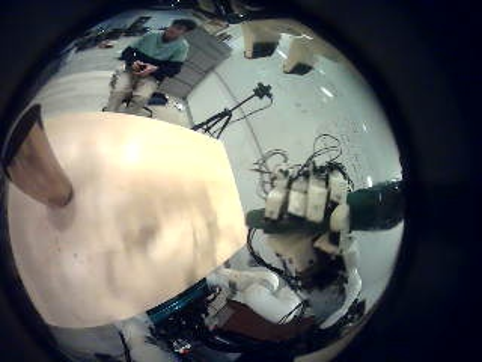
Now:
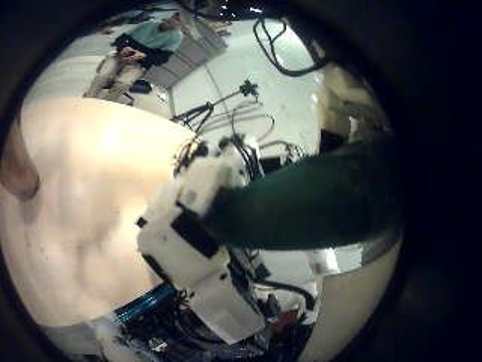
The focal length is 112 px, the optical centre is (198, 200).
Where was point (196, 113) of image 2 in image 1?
[215, 121]
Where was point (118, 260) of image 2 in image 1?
[156, 263]
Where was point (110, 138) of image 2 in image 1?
[144, 151]
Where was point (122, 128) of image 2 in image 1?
[153, 142]
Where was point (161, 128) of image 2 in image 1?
[188, 140]
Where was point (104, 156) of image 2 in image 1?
[140, 168]
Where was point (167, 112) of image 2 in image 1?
[187, 121]
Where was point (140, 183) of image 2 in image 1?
[175, 192]
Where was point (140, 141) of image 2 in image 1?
[171, 153]
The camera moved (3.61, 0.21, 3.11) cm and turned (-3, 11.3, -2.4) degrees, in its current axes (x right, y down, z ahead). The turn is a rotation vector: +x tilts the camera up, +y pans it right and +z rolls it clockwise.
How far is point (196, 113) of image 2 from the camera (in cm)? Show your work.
In image 1: (215, 121)
Lens distortion: too large to triangulate
Depth ≈ 79.7 cm
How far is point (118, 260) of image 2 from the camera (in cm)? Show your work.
In image 1: (156, 263)
Lens distortion: too large to triangulate
Depth ≈ 27.4 cm
